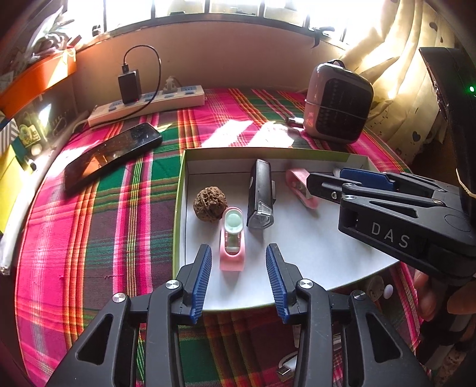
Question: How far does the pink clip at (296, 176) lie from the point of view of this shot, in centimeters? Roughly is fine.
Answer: 18 cm

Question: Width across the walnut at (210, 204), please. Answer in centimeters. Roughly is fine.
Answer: 3 cm

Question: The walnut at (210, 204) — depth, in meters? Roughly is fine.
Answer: 0.14 m

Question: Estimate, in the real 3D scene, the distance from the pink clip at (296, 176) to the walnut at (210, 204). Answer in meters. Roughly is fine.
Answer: 0.09 m

